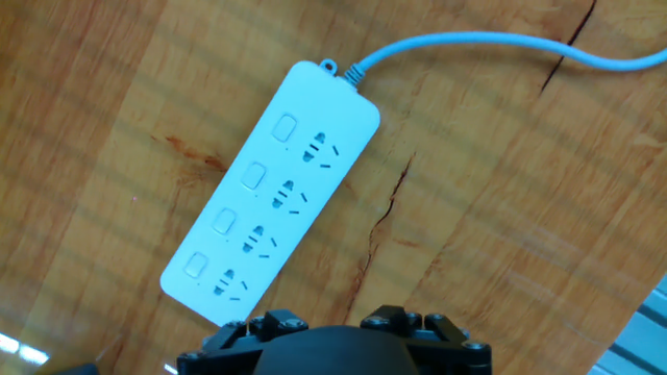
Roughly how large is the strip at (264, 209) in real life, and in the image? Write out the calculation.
Physical size ≈ 21.1 cm
Opposite edges: (199, 313), (345, 80)
Size in the image = √((345 − 199)² + (313 − 80)²) = 275 px
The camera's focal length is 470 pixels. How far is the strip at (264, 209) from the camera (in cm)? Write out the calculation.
Distance = focal length × physical size / size in the image = 470 × 21.1 / 275 = 36.1 cm
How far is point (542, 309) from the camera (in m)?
0.396
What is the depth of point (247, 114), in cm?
36.9
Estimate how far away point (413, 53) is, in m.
0.358
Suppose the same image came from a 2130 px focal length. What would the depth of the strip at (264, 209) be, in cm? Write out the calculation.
Distance = focal length × physical size / size in the image = 2130 × 21.1 / 275 = 163.4 cm
